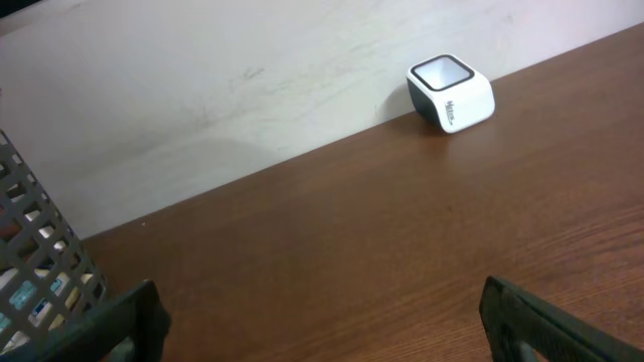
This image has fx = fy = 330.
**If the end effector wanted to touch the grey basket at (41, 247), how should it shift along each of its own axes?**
left: 0.285 meters, then down: 0.132 meters, then forward: 0.193 meters

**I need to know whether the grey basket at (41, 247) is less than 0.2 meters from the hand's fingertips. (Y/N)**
N

